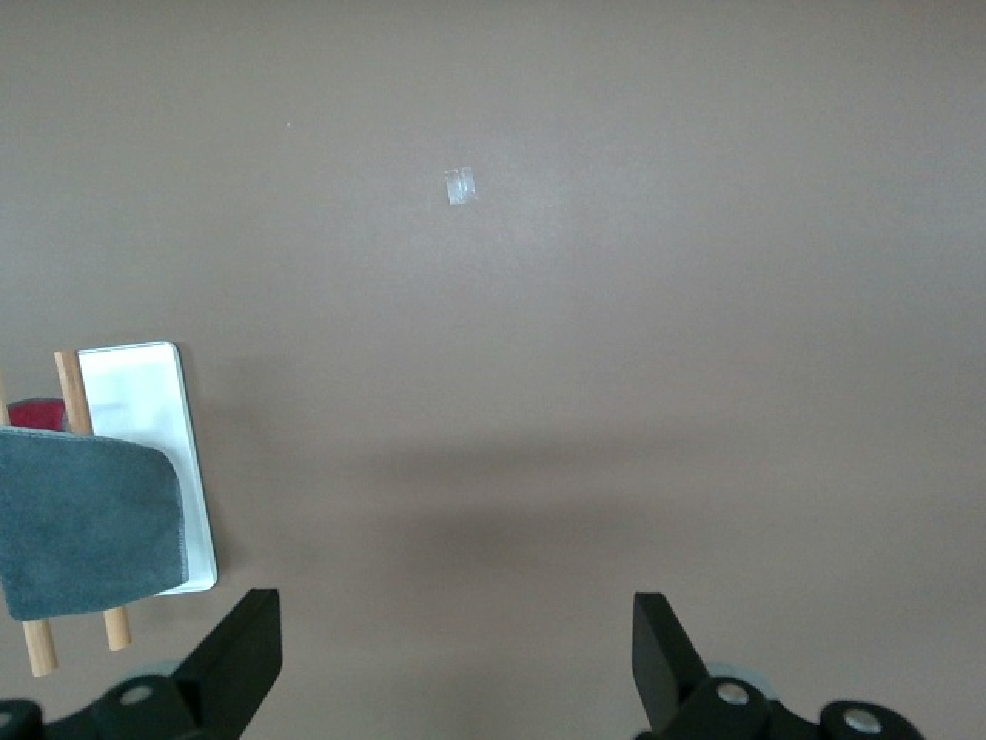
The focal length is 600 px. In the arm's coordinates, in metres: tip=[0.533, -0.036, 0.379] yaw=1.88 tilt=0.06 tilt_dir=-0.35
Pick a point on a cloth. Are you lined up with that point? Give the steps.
Cloth: pixel (90, 504)
Going straight down, the gripper lands at: (503, 385)
Offset right in the image ≈ -0.318 m
Offset up in the image ≈ -0.071 m
Image right, in the arm's axes = (cos(yaw), sin(yaw)) = (cos(1.88), sin(1.88)) = (-0.304, 0.953)
Image up, in the arm's axes = (-sin(yaw), cos(yaw)) = (-0.953, -0.304)
Move = offset right × image right + offset up × image up = -0.318 × (-0.304, 0.953) + (-0.071) × (-0.953, -0.304) = (0.164, -0.281) m
Goal = tip + move = (0.533, -0.036) + (0.164, -0.281) = (0.697, -0.317) m
Distance to move = √(0.164² + (-0.281)²) = 0.325 m
Lined up (within 0.02 m)? 0.325 ≥ 0.02, so no
